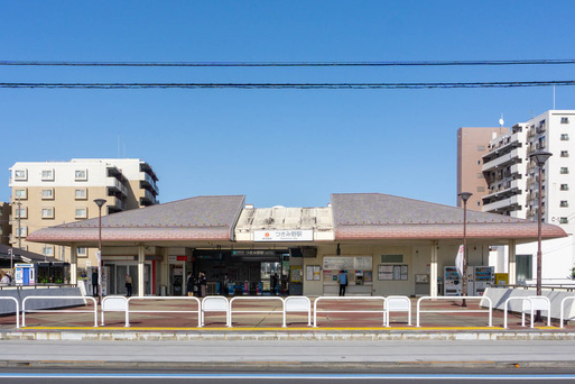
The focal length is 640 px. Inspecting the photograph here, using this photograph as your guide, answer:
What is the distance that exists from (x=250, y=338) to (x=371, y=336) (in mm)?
3082

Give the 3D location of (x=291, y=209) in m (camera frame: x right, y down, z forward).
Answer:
(0.29, 1.12, 41.34)

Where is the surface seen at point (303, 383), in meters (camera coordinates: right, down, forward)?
(0.26, 3.18, 10.68)

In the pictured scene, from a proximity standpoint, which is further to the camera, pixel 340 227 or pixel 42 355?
pixel 340 227

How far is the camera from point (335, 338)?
16.3 metres

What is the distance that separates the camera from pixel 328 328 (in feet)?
57.6

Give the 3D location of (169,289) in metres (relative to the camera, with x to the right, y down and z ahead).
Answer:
(-7.31, 6.03, 40.09)

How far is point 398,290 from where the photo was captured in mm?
37482

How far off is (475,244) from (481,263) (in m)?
1.38

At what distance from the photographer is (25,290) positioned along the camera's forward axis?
86.6ft

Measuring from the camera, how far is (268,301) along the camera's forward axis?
3217cm

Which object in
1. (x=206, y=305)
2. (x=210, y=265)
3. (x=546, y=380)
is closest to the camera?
(x=546, y=380)

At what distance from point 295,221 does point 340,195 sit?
4563mm

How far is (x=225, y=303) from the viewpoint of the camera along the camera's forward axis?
17.6 meters

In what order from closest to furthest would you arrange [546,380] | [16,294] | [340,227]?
[546,380], [16,294], [340,227]

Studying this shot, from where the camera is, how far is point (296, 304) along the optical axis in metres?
17.3

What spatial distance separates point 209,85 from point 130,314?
9717mm

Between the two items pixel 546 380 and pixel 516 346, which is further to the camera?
pixel 516 346

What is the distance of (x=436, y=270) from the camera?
3483 centimetres

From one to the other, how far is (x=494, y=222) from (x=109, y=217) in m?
21.5

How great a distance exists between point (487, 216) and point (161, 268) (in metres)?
19.7

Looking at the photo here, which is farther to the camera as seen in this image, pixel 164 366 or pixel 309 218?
pixel 309 218

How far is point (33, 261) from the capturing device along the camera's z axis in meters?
65.5
